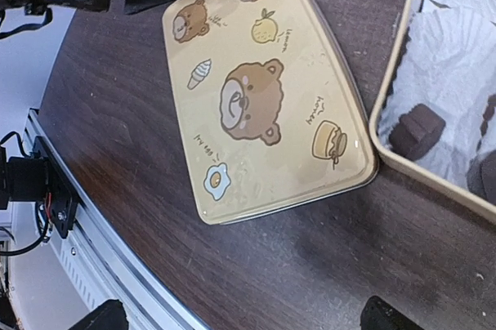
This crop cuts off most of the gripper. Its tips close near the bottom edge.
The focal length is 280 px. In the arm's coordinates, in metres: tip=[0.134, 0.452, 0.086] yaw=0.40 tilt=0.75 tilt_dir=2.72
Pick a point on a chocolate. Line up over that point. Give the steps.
Chocolate: pixel (417, 133)
Where the gripper would land: (308, 273)
Error right in the picture ≈ 0.063 m
Error up in the picture ≈ 0.070 m
Picture right, in the arm's axes = (cos(yaw), sin(yaw)) = (cos(0.40), sin(0.40)) = (0.921, 0.389)
Picture up, in the arm's axes = (-sin(yaw), cos(yaw)) = (-0.389, 0.921)
Move = error right × picture right + error up × picture up = 0.063 × (0.921, 0.389) + 0.070 × (-0.389, 0.921) = (0.031, 0.089) m
New position = tip + move = (0.134, 0.452) + (0.031, 0.089) = (0.165, 0.541) m
Distance to move = √(0.031² + 0.089²) = 0.094 m
Lined up before the move (within 0.02 m)? 0.094 ≥ 0.02, so no
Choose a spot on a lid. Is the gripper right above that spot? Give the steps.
Lid: pixel (270, 109)
Where the gripper would land: (308, 273)
Error right in the picture ≈ -0.014 m
Error up in the picture ≈ 0.097 m
Picture right, in the arm's axes = (cos(yaw), sin(yaw)) = (cos(0.40), sin(0.40)) = (0.921, 0.389)
Picture up, in the arm's axes = (-sin(yaw), cos(yaw)) = (-0.389, 0.921)
Move = error right × picture right + error up × picture up = -0.014 × (0.921, 0.389) + 0.097 × (-0.389, 0.921) = (-0.051, 0.084) m
New position = tip + move = (0.134, 0.452) + (-0.051, 0.084) = (0.083, 0.536) m
Distance to move = √((-0.051)² + 0.084²) = 0.098 m
Lined up (within 0.02 m)? 0.098 ≥ 0.02, so no
